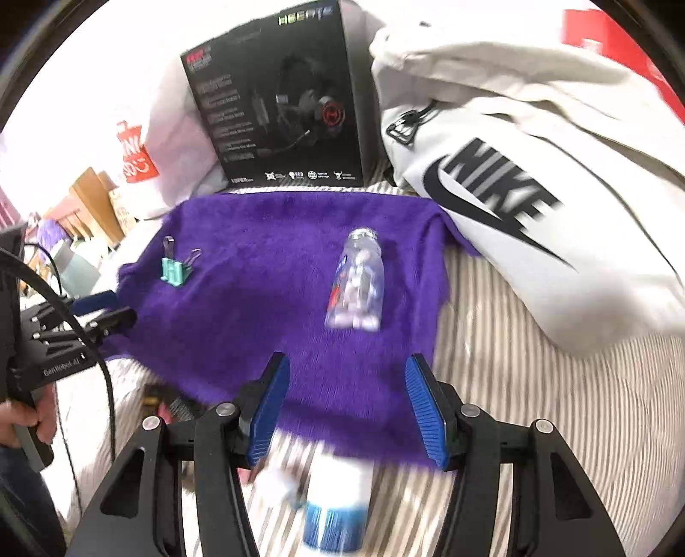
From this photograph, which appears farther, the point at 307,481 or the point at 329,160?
the point at 329,160

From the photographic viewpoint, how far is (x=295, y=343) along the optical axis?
7.73 inches

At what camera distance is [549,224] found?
12.5 centimetres

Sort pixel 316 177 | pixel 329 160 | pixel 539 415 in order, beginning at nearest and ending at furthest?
pixel 539 415 → pixel 329 160 → pixel 316 177

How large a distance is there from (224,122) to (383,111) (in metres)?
0.201

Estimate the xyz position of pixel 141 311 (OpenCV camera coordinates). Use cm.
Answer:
(-24.1, 2.3, 23.8)

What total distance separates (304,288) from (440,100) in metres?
0.212

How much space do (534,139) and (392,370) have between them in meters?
0.189

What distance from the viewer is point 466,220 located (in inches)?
7.52

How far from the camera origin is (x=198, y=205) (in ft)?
0.957

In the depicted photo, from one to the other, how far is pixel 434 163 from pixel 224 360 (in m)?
0.240

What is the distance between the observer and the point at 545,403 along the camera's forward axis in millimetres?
141

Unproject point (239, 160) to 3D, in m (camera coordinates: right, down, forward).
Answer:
(-0.149, -0.181, 0.310)

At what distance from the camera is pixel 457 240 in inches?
8.50

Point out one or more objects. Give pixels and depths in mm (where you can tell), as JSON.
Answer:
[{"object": "small clear bottle", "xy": [356, 284]}, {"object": "teal binder clip", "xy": [174, 271], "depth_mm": 247}, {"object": "purple fuzzy cloth", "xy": [274, 266], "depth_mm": 245}, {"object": "black headset box", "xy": [278, 99], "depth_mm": 226}, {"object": "white Nike bag", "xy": [527, 172], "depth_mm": 128}]

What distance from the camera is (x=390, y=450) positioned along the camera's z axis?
0.425 feet

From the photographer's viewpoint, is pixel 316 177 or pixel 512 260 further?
pixel 316 177

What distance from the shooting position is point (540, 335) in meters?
0.173
